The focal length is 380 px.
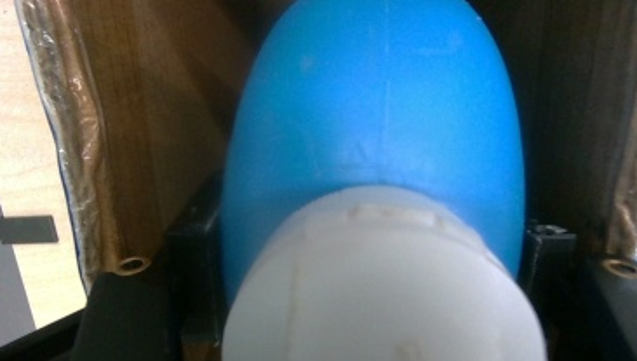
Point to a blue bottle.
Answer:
(380, 121)

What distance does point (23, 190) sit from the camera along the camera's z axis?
0.27m

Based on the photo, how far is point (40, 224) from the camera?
0.906 ft

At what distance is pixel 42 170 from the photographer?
26.5 centimetres

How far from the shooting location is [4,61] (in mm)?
247

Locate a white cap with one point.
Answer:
(380, 293)

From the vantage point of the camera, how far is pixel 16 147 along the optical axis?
26.2 centimetres

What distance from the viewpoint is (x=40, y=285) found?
11.42 inches

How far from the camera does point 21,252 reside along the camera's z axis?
283mm

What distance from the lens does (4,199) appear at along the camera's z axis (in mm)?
272
